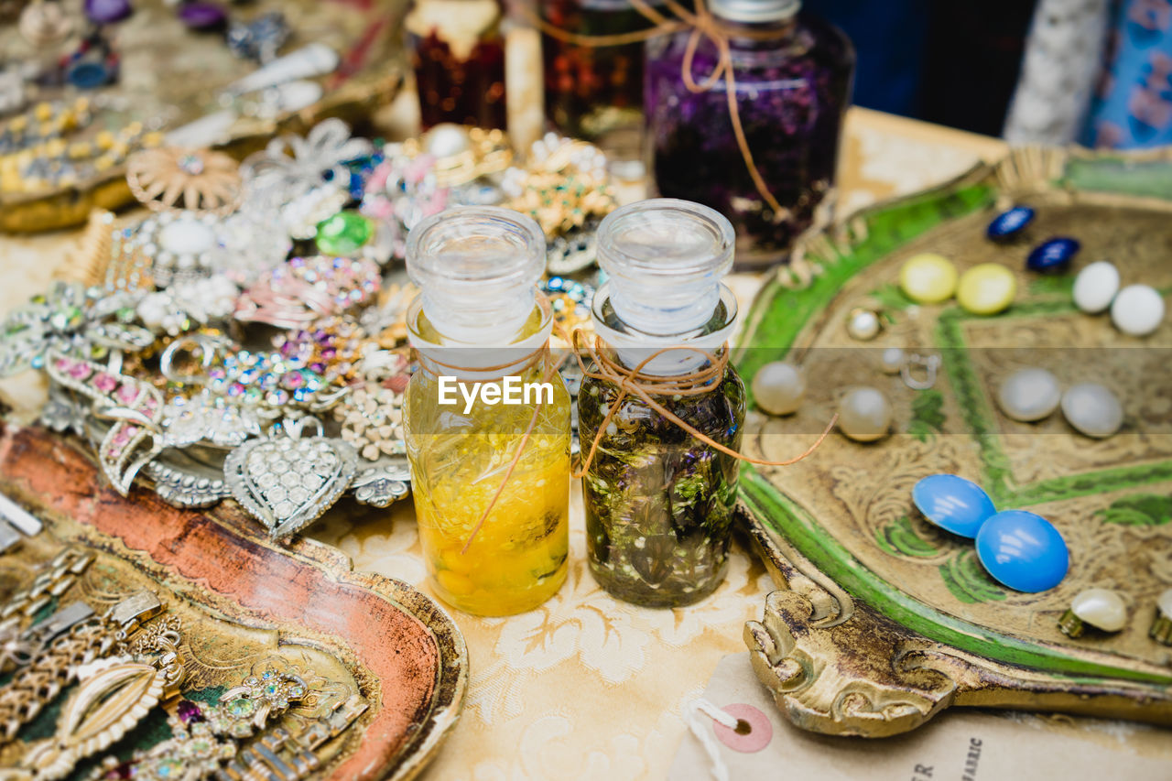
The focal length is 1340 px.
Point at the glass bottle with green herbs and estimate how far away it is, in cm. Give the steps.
Pixel: (637, 441)
Endpoints: (659, 602), (666, 199)
Apparent size = sqrt((666 - 659)**2 + (602 - 199)**2) = 403 px
Actual size ~ 9.3 cm
Depth = focal length * actual size / apparent size = 1340 * 9.3 / 403 = 30.9 cm
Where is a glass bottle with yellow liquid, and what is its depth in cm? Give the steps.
Pixel: (485, 414)
Endpoints: (475, 207), (499, 614)
Apparent size = sqrt((499 - 475)**2 + (614 - 207)**2) = 408 px
Actual size ~ 9.5 cm
Depth = focal length * actual size / apparent size = 1340 * 9.5 / 408 = 31.2 cm
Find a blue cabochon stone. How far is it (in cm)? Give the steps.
Pixel: (1024, 551)
Endpoints: (982, 529), (1066, 573)
Apparent size = sqrt((1066 - 982)**2 + (573 - 529)**2) = 95 px
Actual size ~ 2.4 cm
Depth = focal length * actual size / apparent size = 1340 * 2.4 / 95 = 33.9 cm
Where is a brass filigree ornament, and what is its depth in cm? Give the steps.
Pixel: (184, 179)
Endpoints: (126, 172), (239, 187)
Apparent size = sqrt((239 - 126)**2 + (187 - 172)**2) = 114 px
Actual size ~ 3.7 cm
Depth = focal length * actual size / apparent size = 1340 * 3.7 / 114 = 43.5 cm
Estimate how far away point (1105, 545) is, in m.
0.35
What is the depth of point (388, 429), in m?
0.36
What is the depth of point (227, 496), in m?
0.35
